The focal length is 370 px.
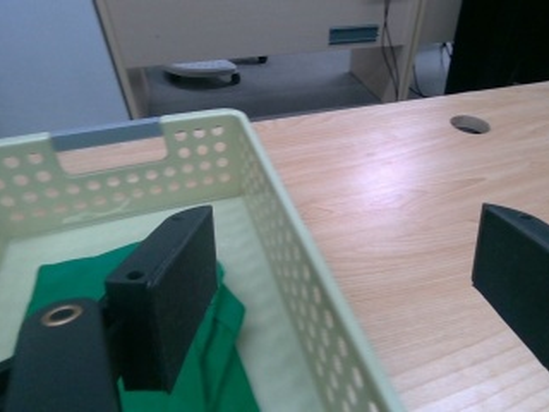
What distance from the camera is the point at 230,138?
1.041ft

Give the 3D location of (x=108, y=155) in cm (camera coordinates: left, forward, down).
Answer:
(17.5, 40.9, -5.4)

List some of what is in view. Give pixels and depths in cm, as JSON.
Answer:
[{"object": "green cloth", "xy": [225, 335], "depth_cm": 21.8}]

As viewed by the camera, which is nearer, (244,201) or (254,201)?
(254,201)

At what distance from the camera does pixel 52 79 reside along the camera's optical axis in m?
1.277

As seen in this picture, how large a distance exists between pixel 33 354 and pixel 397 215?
0.309 metres

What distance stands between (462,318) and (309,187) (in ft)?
0.582

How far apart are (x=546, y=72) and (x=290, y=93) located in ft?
3.611

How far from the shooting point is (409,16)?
1429mm

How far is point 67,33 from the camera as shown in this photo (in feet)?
3.942

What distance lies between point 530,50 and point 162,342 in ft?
5.638

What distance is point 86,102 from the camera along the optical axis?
1347 millimetres

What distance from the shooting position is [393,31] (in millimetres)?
1460

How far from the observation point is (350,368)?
157 millimetres

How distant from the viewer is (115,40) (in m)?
1.260

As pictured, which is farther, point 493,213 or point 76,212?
point 76,212

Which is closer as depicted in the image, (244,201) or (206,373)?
(206,373)

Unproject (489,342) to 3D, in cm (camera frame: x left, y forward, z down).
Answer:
(-14.1, 23.1, 8.9)
